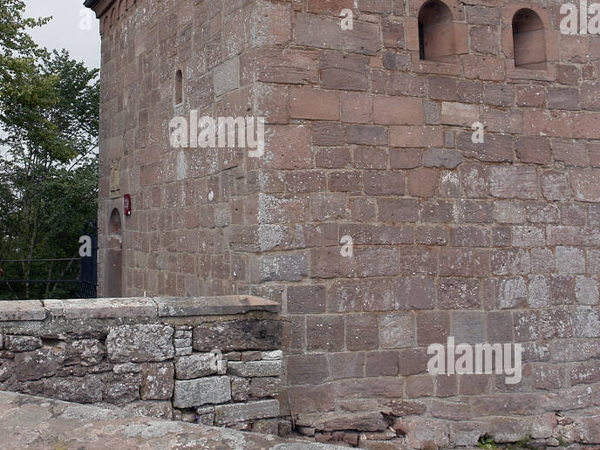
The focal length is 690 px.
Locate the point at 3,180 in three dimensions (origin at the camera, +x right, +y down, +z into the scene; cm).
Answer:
(-954, -142, 2137)

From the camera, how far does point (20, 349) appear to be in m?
4.59

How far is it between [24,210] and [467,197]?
684 inches

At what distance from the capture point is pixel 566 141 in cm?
722

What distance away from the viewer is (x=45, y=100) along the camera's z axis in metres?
12.7

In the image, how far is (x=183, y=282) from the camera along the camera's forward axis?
715 cm

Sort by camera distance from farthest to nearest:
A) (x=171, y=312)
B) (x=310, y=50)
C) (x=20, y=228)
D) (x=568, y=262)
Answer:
(x=20, y=228)
(x=568, y=262)
(x=310, y=50)
(x=171, y=312)

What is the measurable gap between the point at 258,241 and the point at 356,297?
1002 mm

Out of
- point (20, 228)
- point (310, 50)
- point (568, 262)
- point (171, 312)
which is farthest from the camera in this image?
point (20, 228)

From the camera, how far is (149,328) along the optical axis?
496 cm

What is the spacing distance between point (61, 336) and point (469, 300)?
369cm

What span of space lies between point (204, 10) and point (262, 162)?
1.94 meters

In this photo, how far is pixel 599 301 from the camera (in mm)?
7323

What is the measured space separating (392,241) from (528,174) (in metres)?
1.67

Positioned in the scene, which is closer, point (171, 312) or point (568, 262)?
point (171, 312)

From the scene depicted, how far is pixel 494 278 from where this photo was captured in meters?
6.73

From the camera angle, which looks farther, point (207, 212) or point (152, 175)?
point (152, 175)

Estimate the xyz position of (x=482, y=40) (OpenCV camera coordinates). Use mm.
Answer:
(1742, -1783, 6826)

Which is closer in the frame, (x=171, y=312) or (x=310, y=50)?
(x=171, y=312)

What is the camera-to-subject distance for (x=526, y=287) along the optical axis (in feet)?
22.7

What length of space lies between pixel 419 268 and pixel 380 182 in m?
0.84

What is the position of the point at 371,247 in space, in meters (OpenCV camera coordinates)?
(0.61, 0.18, 6.17)

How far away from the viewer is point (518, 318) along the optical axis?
6.84 m
